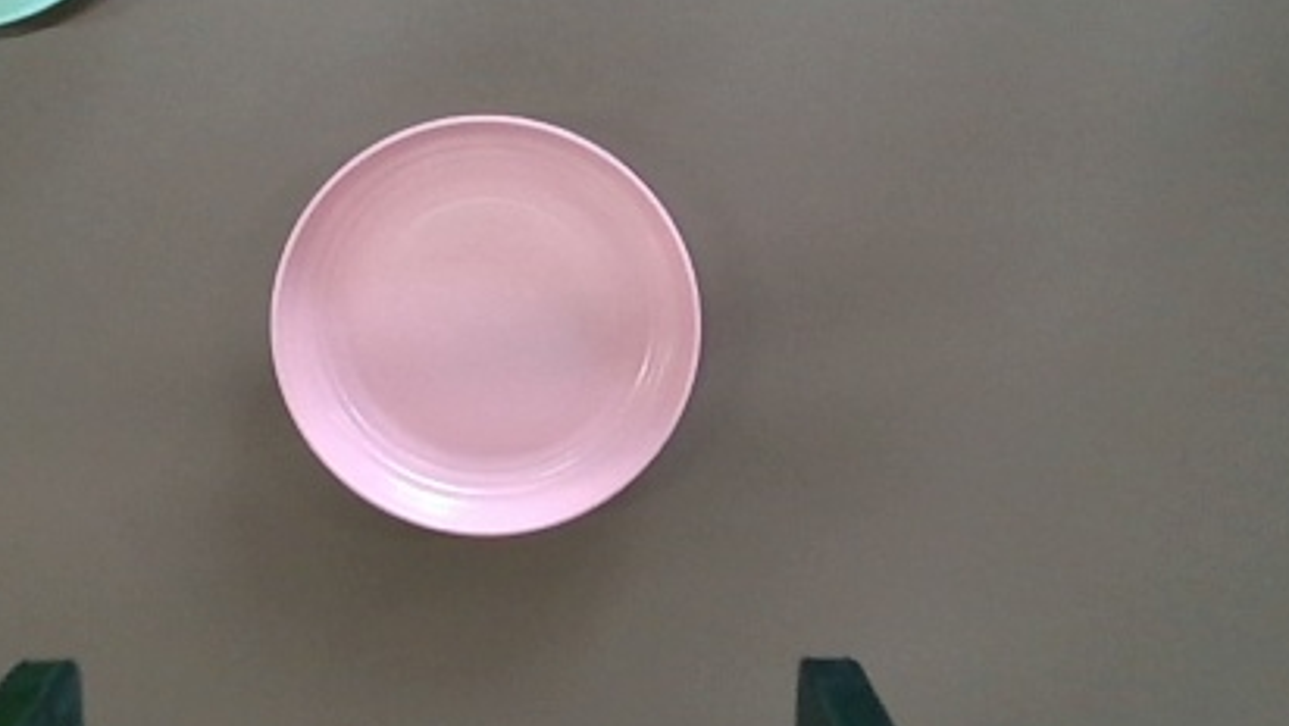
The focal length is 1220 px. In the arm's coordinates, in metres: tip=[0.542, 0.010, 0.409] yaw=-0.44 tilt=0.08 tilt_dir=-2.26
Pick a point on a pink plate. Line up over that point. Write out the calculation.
Pink plate: at (486, 292)
Going straight down, the gripper lands at: (516, 214)
Error right in the image ≈ -0.015 m
Error up in the image ≈ -0.037 m
Image right, in the arm's axes = (cos(yaw), sin(yaw)) = (cos(-0.44), sin(-0.44)) = (0.905, -0.426)
Image up, in the arm's axes = (-sin(yaw), cos(yaw)) = (0.426, 0.905)
Move = error right · image right + error up · image up = -0.015 · (0.905, -0.426) + (-0.037) · (0.426, 0.905) = (-0.029, -0.027) m
Goal = tip + move = (0.542, 0.010) + (-0.029, -0.027) = (0.513, -0.017) m
Length of the move = √((-0.029)² + (-0.027)²) = 0.040 m
Lined up already (within 0.02 m)? 0.040 ≥ 0.02, so no
